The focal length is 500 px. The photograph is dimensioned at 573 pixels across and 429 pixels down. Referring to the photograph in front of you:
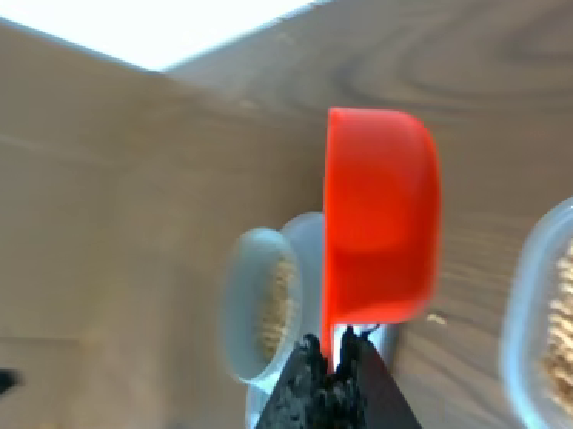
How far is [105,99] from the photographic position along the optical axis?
1074mm

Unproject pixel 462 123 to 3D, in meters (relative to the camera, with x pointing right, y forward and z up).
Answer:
(0.131, 0.362, 0.067)

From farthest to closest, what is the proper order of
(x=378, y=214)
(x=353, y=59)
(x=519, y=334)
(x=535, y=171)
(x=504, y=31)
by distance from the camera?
(x=353, y=59) > (x=504, y=31) > (x=535, y=171) > (x=519, y=334) > (x=378, y=214)

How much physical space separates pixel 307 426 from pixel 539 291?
192 millimetres

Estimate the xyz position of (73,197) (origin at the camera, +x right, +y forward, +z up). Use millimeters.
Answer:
(-442, 1070, 36)

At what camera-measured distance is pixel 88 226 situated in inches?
42.90

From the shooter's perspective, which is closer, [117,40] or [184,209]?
[184,209]

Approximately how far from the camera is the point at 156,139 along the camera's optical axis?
39.16 inches

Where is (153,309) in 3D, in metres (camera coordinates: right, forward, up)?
(-0.212, 0.821, -0.153)

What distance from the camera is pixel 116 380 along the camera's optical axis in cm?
90.3

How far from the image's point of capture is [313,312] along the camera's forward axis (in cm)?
36.0

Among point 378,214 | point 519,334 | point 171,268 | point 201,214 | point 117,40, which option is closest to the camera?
point 378,214

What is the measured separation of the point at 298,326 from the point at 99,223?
85.3 cm

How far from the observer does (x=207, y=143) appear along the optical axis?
776mm

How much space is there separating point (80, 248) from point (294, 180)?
0.708 m

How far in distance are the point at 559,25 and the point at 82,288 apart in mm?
1033

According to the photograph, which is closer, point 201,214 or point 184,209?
point 201,214

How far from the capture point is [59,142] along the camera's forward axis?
3.430ft

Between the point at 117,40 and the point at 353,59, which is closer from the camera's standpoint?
the point at 353,59

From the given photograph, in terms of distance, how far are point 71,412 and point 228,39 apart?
86.3 cm

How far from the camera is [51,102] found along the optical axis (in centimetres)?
102.7

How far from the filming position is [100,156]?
1086 mm

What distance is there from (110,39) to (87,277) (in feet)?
1.624
